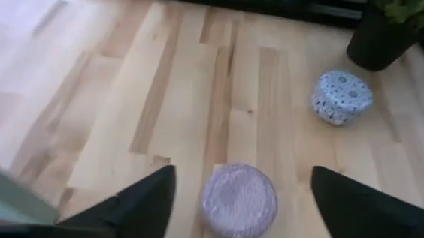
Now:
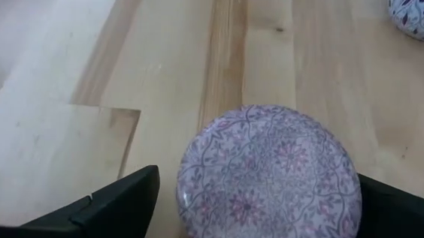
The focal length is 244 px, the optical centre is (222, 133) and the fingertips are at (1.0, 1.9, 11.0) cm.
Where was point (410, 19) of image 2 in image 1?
[319, 112]
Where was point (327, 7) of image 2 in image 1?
[278, 98]
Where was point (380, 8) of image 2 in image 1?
[307, 101]
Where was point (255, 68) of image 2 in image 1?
[234, 135]
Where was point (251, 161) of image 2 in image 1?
[233, 189]
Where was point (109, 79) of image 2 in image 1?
[151, 137]
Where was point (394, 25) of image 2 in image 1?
[313, 112]
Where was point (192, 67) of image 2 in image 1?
[199, 132]
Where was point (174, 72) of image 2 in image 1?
[189, 134]
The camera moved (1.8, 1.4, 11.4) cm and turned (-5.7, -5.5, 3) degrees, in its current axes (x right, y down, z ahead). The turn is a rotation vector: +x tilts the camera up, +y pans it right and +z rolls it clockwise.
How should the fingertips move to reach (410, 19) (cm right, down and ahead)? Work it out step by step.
Match in image 1: (319, 112)
Lens distortion: small
Corrected for the turn = (319, 112) rotated by (5.7, 5.5, -3) degrees = (347, 80)
Shift in x = 347 - 410 = -63 px
Pixels from centre = 347 - 222 = 125 px
Depth = (focal length × move right - pixels from centre × move ahead) / shift = (244 × 1.8 - 125 × 11.4) / (-63) = (439.2 - 1425) / (-63) = -985.8 / (-63) = 15.6 cm
Right of the camera = (x - centre x) × depth / focal length = (410 - 222) × 15.6 / 244 = 12.0 cm
Down from the camera = (y - centre y) × depth / focal length = (19 - 133) × 15.6 / 244 = -7.3 cm
Offset = (right, down, depth) - fingertips = (12.0, -7.3, 15.6) - (1.0, 1.9, 11.0) = (11.0, -9.2, 4.6) cm
Between the fingers? no
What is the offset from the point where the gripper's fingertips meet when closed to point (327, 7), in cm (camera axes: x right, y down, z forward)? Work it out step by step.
Match in image 1: (278, 98)
Lens distortion: small
Corrected for the turn = (278, 98) rotated by (5.7, 5.5, -3) degrees = (302, 68)
Shift in y = 68 - 7 = 61 px
Pixels from centre = 68 - 133 = -65 px
Depth = (focal length × move down - pixels from centre × move ahead) / shift = (244 × 1.4 - (-65) × 11.4) / 61 = (341.6 - (-741)) / 61 = 1082.6 / 61 = 17.7 cm
Right of the camera ≈ 7.7 cm
Down from the camera ≈ -9.3 cm
Offset = (right, down, depth) - fingertips = (7.7, -9.3, 17.7) - (1.0, 1.9, 11.0) = (6.7, -11.2, 6.7) cm
Between the fingers? no
